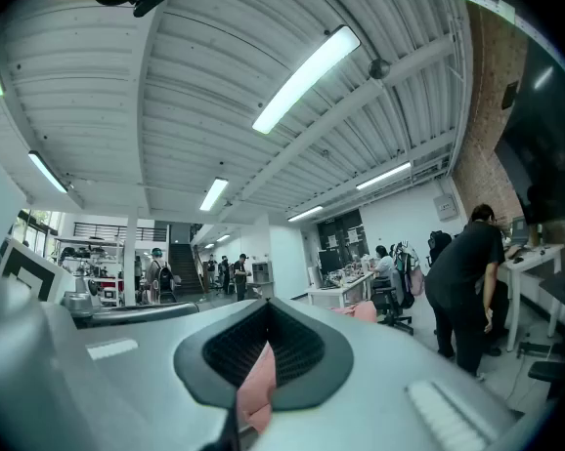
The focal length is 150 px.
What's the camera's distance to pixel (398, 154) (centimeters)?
Around 261.5 cm.
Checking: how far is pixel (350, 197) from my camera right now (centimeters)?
Estimated at 405.0 cm.
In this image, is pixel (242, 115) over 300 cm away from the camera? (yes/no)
no
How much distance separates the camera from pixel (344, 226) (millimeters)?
Pixel (344, 226) sits about 4631 mm away.
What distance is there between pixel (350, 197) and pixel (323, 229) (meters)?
Best guess: 1.494 m.
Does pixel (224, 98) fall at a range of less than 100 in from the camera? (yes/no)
yes
